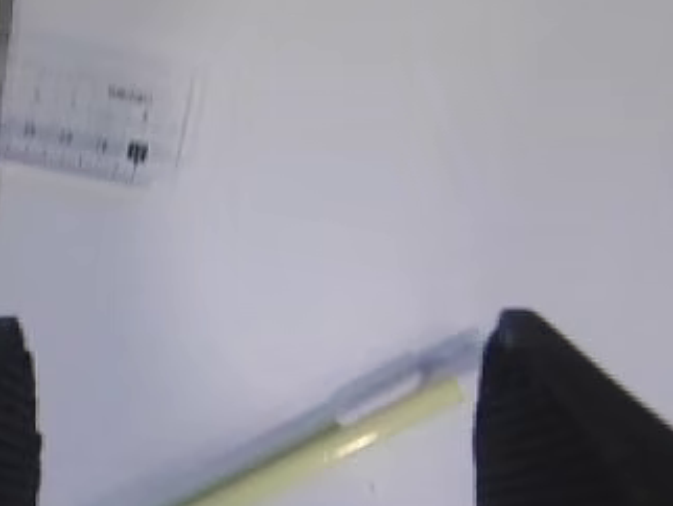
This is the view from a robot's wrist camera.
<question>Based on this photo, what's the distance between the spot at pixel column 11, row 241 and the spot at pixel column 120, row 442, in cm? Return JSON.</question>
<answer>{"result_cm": 7}</answer>
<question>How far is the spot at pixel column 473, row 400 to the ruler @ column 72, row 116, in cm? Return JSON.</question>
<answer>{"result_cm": 14}</answer>
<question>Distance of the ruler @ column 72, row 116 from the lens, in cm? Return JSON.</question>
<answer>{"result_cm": 27}</answer>
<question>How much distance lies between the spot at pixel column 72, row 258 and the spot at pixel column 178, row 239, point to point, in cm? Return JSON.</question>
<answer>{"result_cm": 3}</answer>
